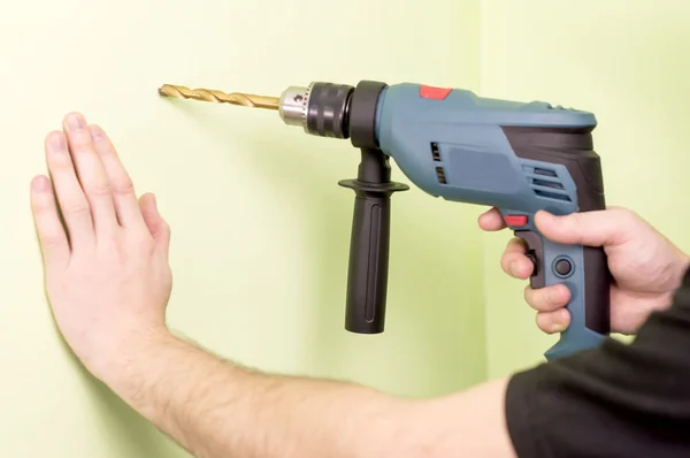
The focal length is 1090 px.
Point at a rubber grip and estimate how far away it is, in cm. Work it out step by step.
Pixel: (589, 197)
Edge pixels: (550, 128), (584, 349)
Size in the image = √((584 - 550)² + (349 - 128)²) = 224 px
Physical size ≈ 17.0 cm
Distance = focal length · physical size / size in the image = 1090 · 17.0 / 224 = 82.7 cm
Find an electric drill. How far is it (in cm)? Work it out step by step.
Pixel: (461, 174)
Edge pixels: (161, 91), (603, 250)
Size in the image = √((603 - 161)² + (250 - 91)²) = 470 px
Physical size ≈ 35.2 cm
Distance = focal length · physical size / size in the image = 1090 · 35.2 / 470 = 81.6 cm
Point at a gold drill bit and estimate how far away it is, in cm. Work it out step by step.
Pixel: (220, 97)
Edge pixels: (159, 89), (278, 104)
Size in the image = √((278 - 159)² + (104 - 89)²) = 120 px
Physical size ≈ 9.0 cm
Distance = focal length · physical size / size in the image = 1090 · 9.0 / 120 = 81.8 cm
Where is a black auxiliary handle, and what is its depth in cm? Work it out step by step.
Pixel: (367, 189)
Edge pixels: (346, 85), (378, 331)
Size in the image = √((378 - 346)² + (331 - 85)²) = 248 px
Physical size ≈ 19.4 cm
Distance = focal length · physical size / size in the image = 1090 · 19.4 / 248 = 85.3 cm
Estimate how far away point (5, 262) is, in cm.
72.3
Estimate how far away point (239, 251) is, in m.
0.876
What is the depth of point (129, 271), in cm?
76.5
